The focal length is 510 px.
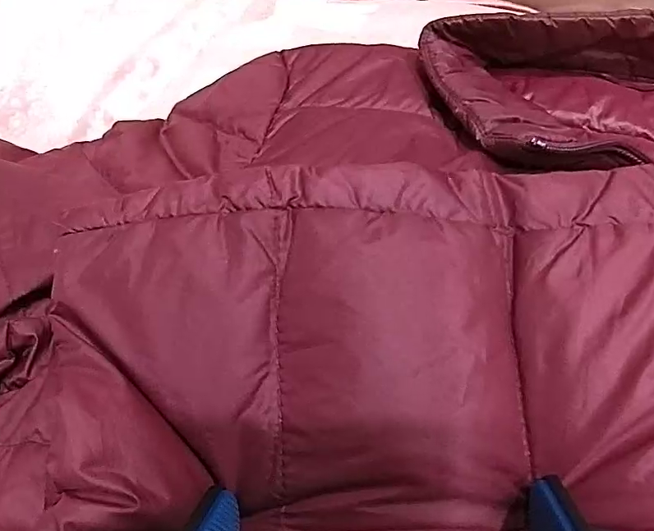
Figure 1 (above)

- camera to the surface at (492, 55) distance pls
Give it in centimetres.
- 23.8 cm or so.
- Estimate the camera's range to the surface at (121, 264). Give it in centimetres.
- The depth is 12.5 cm.
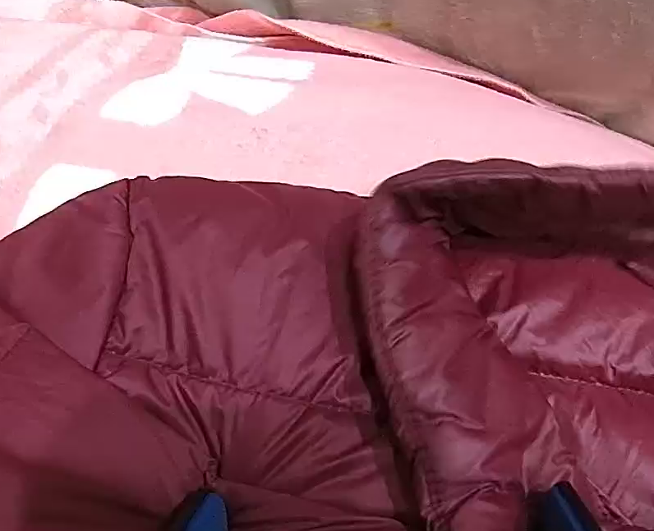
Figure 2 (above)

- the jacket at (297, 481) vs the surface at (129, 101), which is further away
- The surface at (129, 101) sits farther back.
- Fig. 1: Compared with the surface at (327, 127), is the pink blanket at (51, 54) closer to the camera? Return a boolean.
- false
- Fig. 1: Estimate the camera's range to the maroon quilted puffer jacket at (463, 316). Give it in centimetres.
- The maroon quilted puffer jacket at (463, 316) sits about 11.4 cm away.
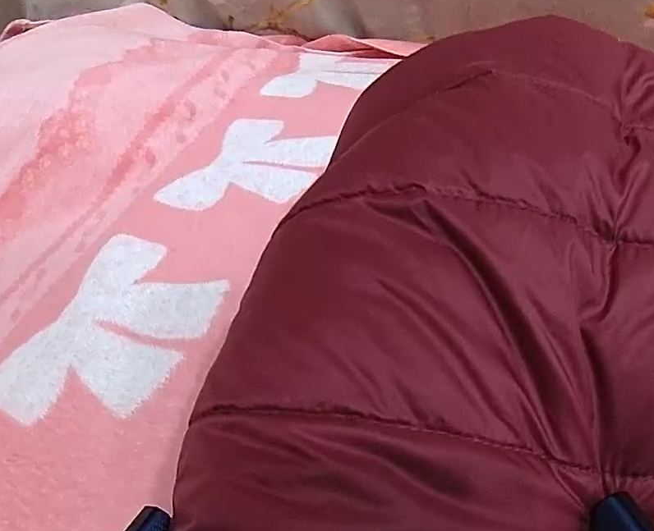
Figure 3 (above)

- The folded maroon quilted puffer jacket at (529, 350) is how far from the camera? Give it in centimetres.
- I'd say 9.4 cm.
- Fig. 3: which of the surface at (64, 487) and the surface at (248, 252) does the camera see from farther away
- The surface at (248, 252), it's more distant.
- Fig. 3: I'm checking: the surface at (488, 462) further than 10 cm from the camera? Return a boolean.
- false
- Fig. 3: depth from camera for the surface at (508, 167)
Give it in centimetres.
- I'd estimate 11.7 cm.
